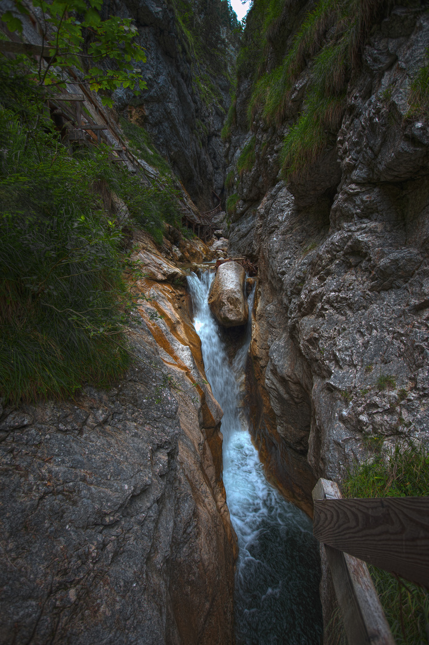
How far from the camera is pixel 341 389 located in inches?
133

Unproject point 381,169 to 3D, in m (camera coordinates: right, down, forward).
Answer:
(2.20, -2.01, 3.33)

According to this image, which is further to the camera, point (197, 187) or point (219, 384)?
point (197, 187)

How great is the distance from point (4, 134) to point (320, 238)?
5.12 meters

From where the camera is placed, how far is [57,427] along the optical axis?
2410 millimetres

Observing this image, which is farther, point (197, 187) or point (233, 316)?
point (197, 187)

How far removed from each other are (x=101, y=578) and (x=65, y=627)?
0.30 m

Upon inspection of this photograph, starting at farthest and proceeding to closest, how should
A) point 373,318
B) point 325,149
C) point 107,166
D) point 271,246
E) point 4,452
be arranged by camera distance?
point 271,246, point 107,166, point 325,149, point 373,318, point 4,452

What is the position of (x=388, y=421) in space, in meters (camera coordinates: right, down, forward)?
(1.88, 1.07, 2.73)

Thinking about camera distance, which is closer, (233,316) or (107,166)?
(107,166)

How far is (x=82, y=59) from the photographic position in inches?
547

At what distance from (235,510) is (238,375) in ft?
11.9

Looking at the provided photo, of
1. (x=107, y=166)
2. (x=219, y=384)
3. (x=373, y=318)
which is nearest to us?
(x=373, y=318)

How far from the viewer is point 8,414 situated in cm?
222

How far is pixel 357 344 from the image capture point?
3.45 m

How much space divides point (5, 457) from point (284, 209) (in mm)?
6942

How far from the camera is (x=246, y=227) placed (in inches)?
431

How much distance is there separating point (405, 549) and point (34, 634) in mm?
2457

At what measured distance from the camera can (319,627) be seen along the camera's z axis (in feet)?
11.8

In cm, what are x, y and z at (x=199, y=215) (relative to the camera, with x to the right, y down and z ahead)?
(-121, -862, 2048)

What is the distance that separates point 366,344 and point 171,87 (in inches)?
931

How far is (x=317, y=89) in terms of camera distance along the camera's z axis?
4.57 meters

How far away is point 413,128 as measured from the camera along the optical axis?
9.20 ft
